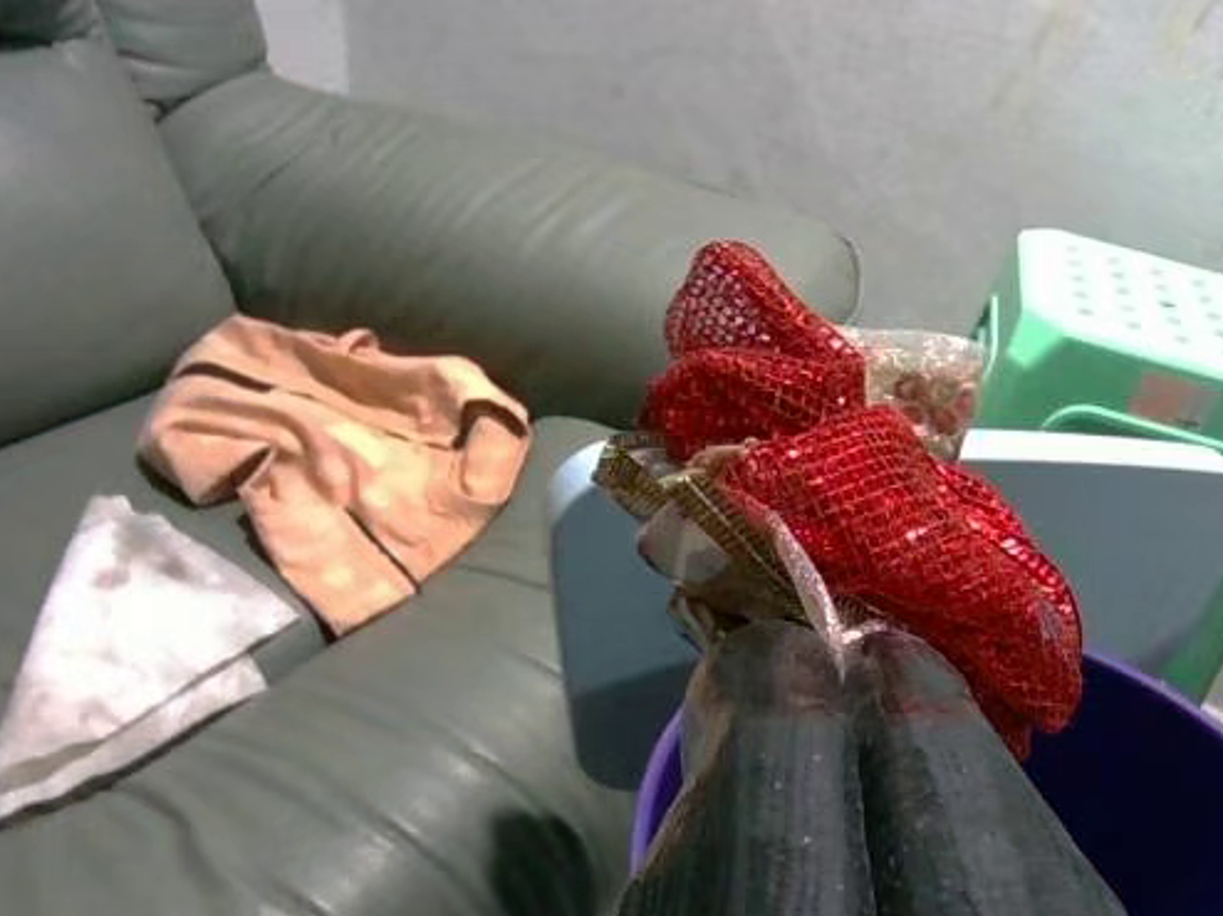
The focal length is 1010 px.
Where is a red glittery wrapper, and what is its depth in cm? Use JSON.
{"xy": [907, 533], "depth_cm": 10.3}
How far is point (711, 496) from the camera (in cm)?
10.2
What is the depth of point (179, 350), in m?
0.80
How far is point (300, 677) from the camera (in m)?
0.57
